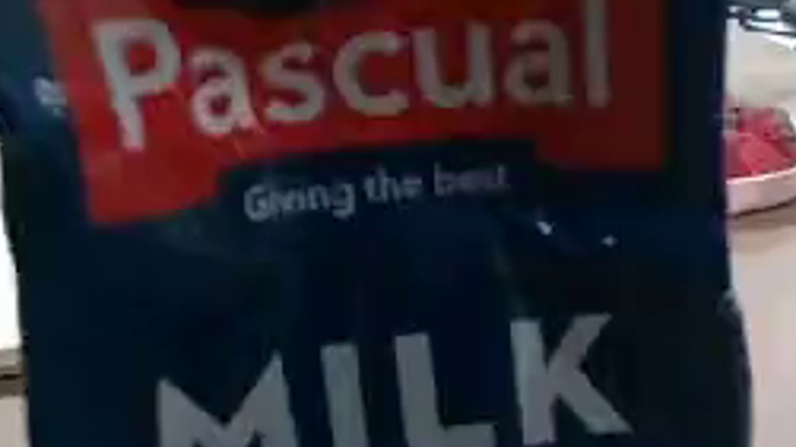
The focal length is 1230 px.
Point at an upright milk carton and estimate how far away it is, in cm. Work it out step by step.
Location: (378, 369)
Edge pixels: (28, 350), (745, 338)
Apparent span = sqrt((745 - 28)**2 + (350 - 338)**2) = 717 px
True span ~ 6.5 cm
Depth = focal length * true span / apparent span = 1230 * 6.5 / 717 = 11.2 cm
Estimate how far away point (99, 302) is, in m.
0.105
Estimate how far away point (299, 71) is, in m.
0.102
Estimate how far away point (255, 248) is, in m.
0.107
